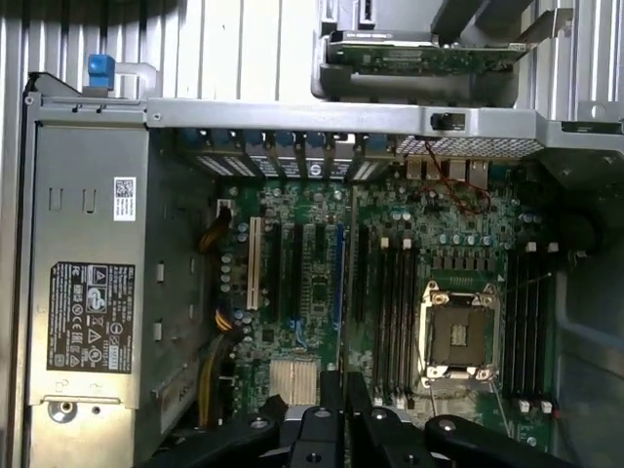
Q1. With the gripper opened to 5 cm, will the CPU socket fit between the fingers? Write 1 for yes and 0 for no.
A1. 0

